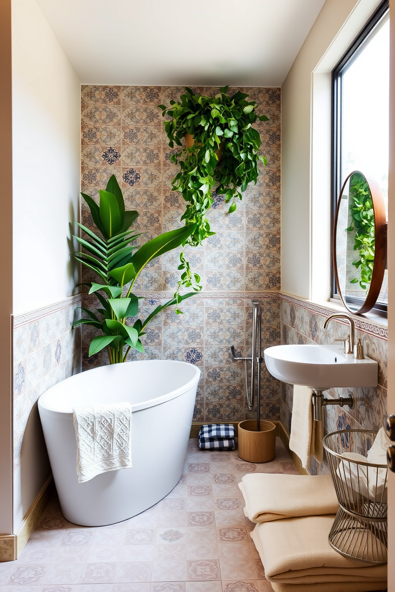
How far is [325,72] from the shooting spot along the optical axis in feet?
8.00

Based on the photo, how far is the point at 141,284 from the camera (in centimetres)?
322

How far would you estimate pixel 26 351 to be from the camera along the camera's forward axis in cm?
202

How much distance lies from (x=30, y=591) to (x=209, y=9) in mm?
2841

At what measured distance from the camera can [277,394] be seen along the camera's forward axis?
3307 millimetres

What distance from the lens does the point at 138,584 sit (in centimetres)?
170

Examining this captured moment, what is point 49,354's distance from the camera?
238 cm

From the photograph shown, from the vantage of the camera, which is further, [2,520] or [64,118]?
[64,118]

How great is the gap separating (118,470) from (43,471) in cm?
52

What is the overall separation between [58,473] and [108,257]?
4.44 ft

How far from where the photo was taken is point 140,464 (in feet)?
7.07

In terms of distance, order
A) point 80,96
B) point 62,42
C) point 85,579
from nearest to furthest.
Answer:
point 85,579
point 62,42
point 80,96

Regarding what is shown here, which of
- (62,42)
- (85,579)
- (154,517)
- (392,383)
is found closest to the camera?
(392,383)

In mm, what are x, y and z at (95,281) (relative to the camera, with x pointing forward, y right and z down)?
(3201, -766, -112)

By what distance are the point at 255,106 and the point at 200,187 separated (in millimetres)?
705

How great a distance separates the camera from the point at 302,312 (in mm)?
2633

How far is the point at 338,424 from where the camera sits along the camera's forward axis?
2035 mm

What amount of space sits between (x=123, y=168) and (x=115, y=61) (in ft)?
2.32

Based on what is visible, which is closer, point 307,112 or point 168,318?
point 307,112

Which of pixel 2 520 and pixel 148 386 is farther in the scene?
pixel 148 386

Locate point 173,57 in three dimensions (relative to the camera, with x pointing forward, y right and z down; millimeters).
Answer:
(2764, -157, -1552)

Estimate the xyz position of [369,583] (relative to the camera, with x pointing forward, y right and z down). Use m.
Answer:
(1.55, 0.63, 1.05)

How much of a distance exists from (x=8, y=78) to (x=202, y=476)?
2383 mm
